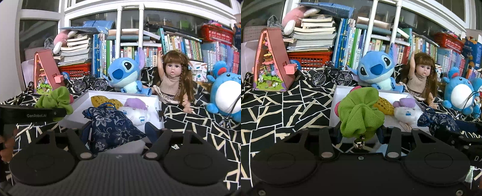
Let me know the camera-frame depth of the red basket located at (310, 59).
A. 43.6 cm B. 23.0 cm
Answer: A
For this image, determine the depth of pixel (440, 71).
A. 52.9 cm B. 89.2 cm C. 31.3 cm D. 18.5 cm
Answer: A
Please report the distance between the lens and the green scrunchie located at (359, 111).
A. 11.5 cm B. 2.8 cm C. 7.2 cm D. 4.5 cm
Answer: A
